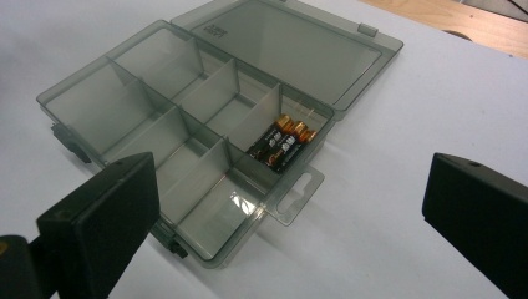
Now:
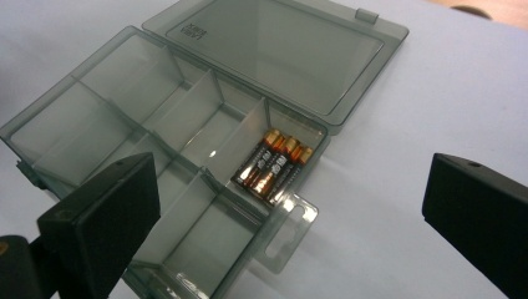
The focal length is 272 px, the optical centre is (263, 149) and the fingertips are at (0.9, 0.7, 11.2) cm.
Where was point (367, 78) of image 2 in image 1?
[365, 79]
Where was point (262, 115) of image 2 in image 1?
[275, 100]
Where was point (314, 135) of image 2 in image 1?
[319, 121]
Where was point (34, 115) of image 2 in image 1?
[70, 86]
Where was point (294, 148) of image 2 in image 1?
[302, 132]
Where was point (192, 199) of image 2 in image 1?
[208, 169]
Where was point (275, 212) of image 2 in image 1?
[287, 176]
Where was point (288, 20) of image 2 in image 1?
[298, 29]
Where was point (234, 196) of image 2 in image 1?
[247, 168]
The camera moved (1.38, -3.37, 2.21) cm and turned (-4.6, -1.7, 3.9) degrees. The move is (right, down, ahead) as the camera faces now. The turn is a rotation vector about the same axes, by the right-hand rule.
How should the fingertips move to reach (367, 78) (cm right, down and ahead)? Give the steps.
In image 1: (365, 79)
Lens distortion: small
Corrected for the turn = (365, 79) rotated by (4.6, 1.7, -3.9) degrees = (371, 47)
Parallax in y = 47 - 78 = -31 px
Pixels from centre = 47 - 149 = -102 px
Depth = (focal length * move down - pixels from centre * move ahead) / parallax = (272 * (-3.37) - (-102) * 2.21) / (-31) = (-916.64 - (-225.42)) / (-31) = -691.22 / (-31) = 22.3 cm
Right of the camera = (x - centre x) * depth / focal length = (367 - 263) * 22.3 / 272 = 8.5 cm
Down from the camera = (y - centre y) * depth / focal length = (78 - 149) * 22.3 / 272 = -5.8 cm
Offset = (right, down, depth) - fingertips = (8.5, -5.8, 22.3) - (0.9, 0.7, 11.2) = (7.6, -6.5, 11.1) cm
Would closing now pinch that exact spot? no
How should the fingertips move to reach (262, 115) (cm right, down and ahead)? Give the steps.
In image 1: (275, 100)
Lens distortion: small
Corrected for the turn = (275, 100) rotated by (4.6, 1.7, -3.9) degrees = (279, 76)
Parallax in y = 76 - 115 = -39 px
Pixels from centre = 76 - 149 = -73 px
Depth = (focal length * move down - pixels from centre * move ahead) / parallax = (272 * (-3.37) - (-73) * 2.21) / (-39) = (-916.64 - (-161.33)) / (-39) = -755.31 / (-39) = 19.4 cm
Right of the camera = (x - centre x) * depth / focal length = (262 - 263) * 19.4 / 272 = -0.1 cm
Down from the camera = (y - centre y) * depth / focal length = (115 - 149) * 19.4 / 272 = -2.4 cm
Offset = (right, down, depth) - fingertips = (-0.1, -2.4, 19.4) - (0.9, 0.7, 11.2) = (-1.0, -3.1, 8.2) cm
Would closing now pinch that exact spot? no
